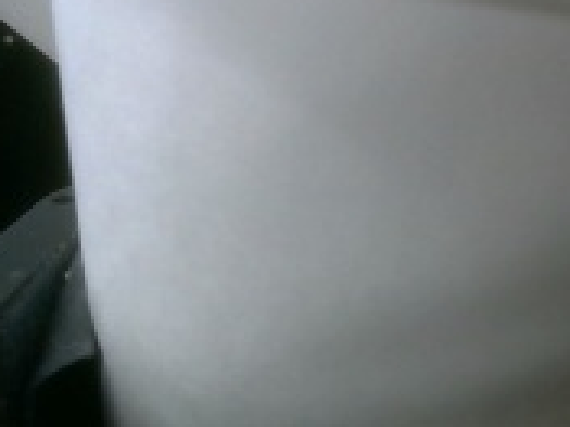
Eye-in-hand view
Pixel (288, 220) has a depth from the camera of 5.0 cm.
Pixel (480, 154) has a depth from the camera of 4.3 cm.
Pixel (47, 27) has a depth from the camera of 18.1 cm.
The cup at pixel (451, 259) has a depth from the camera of 4.8 cm.
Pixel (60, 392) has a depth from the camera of 7.1 cm.
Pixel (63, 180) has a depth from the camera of 151.7 cm.
